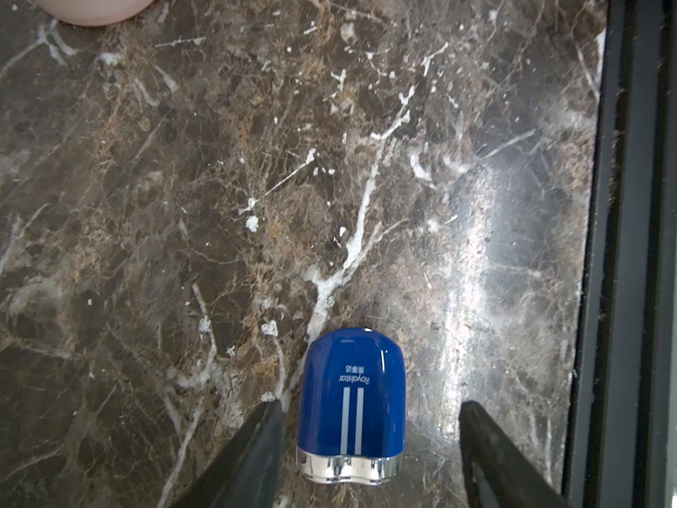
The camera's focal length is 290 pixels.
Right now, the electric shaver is 5.1 cm from the gripper tips.
